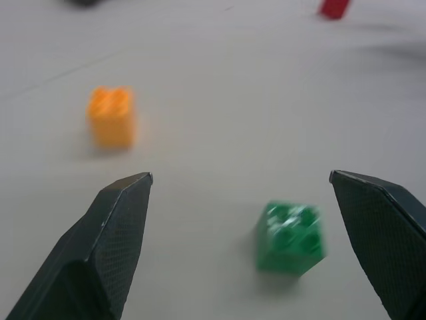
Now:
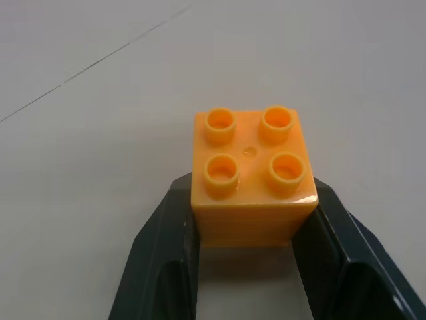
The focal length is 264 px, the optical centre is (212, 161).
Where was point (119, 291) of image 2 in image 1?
on the gripper
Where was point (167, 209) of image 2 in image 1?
on the gripper
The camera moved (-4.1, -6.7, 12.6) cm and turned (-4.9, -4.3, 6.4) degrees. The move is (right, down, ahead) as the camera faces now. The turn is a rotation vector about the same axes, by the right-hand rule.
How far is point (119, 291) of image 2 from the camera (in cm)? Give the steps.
Match in image 1: it moves with the camera, so can't triangulate
Estimated depth: about 5.4 cm
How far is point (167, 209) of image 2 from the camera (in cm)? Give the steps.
Match in image 1: it moves with the camera, so can't triangulate
Estimated depth: about 6.8 cm
